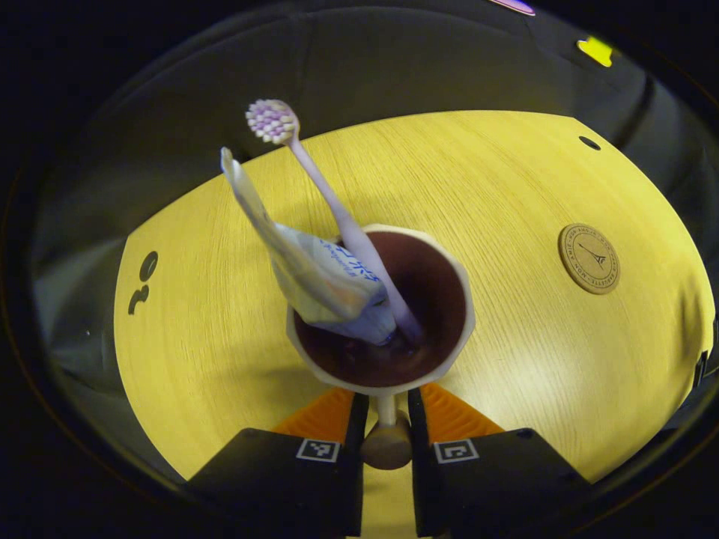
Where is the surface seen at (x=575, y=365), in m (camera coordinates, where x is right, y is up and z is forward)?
(0.187, -0.097, 0.129)

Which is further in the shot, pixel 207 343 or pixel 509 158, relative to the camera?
pixel 509 158

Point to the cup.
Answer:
(438, 290)

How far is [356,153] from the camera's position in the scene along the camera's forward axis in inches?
10.73

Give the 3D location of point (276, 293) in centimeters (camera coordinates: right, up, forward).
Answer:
(-7.5, -2.4, 20.7)

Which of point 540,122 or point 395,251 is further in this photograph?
point 540,122

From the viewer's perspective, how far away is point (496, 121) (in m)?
0.275

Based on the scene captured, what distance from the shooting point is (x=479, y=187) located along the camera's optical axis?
0.221 meters

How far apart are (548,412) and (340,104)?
0.448 meters

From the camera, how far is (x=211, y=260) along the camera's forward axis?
239 millimetres

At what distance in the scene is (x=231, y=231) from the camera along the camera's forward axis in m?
0.252

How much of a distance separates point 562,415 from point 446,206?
257mm

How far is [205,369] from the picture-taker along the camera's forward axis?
0.186 m

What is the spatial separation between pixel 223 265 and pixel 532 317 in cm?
30.6

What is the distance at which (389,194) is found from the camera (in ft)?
0.770

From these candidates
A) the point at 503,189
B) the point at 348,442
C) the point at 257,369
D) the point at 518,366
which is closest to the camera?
the point at 348,442

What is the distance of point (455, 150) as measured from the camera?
9.91 inches

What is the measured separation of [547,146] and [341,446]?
45.0 cm
